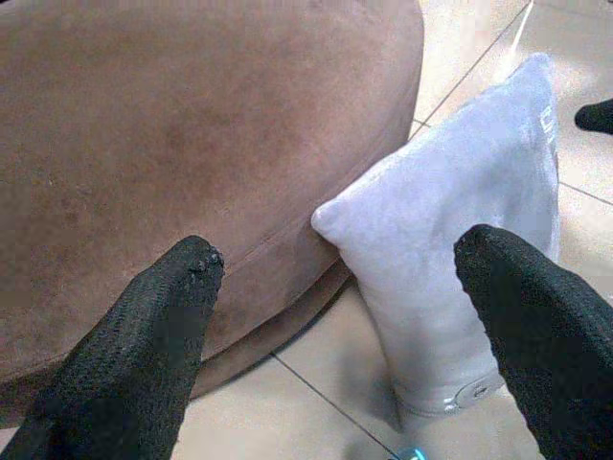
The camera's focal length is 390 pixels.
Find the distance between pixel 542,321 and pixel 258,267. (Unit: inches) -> Roughly 10.4 in.
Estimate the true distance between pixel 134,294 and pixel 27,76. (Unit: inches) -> The distance is about 14.6 in.
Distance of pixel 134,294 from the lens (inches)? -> Its depth is about 2.8 in.
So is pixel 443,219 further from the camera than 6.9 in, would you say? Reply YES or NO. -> YES
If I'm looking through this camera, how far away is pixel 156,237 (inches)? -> 10.8 in from the camera.
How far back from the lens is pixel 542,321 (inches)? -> Looks like 2.7 in.
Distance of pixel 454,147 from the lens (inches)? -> Approximately 13.5 in.
